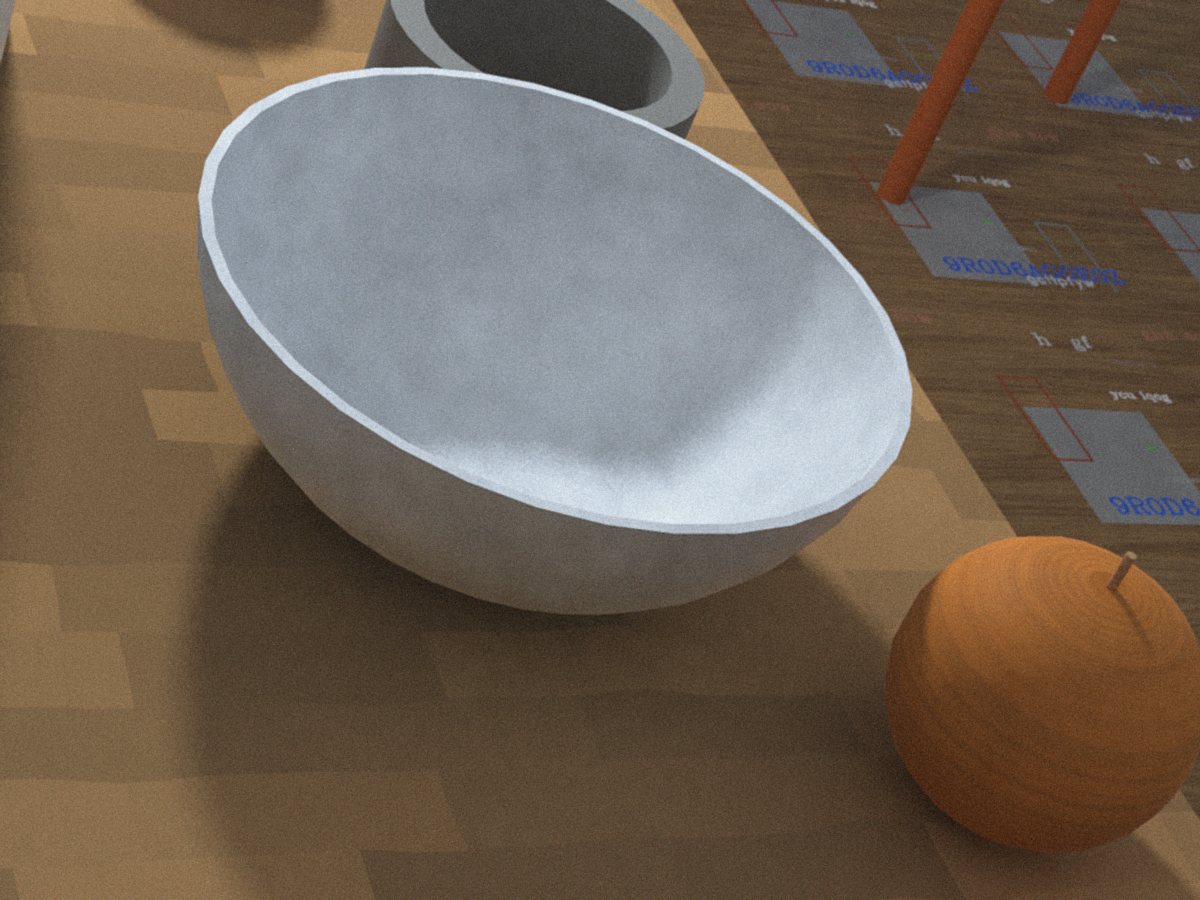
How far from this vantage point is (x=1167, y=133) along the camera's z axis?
252.8 centimetres

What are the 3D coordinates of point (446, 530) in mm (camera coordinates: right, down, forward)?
(-33, 17, 512)

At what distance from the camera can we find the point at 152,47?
71.6 cm

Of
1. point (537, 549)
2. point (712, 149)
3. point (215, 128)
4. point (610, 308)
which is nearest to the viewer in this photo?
point (537, 549)

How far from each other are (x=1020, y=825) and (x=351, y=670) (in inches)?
6.06

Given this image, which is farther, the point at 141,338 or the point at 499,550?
the point at 141,338

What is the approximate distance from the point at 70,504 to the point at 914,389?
26.9cm

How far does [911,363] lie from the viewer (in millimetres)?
2002

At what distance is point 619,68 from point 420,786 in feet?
0.952

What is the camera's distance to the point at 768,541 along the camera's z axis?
20.74 inches

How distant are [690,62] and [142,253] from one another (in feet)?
0.592

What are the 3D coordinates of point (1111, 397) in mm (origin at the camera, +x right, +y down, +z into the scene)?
(439, -45, 2069)

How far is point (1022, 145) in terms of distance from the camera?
7.840 ft

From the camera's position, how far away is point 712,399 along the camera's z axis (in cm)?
63.4

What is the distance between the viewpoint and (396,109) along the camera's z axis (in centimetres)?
62.3

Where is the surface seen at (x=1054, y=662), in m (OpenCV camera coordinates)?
(0.099, 0.047, 0.527)

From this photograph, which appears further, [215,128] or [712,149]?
[712,149]

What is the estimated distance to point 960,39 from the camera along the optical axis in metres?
2.106

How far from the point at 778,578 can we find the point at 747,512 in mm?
27

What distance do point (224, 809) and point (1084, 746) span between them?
0.186 meters

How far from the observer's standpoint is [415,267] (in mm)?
637

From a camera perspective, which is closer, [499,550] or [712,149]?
[499,550]

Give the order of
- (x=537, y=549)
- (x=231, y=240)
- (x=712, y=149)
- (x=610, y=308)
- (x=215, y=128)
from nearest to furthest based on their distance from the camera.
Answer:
(x=537, y=549)
(x=231, y=240)
(x=610, y=308)
(x=215, y=128)
(x=712, y=149)
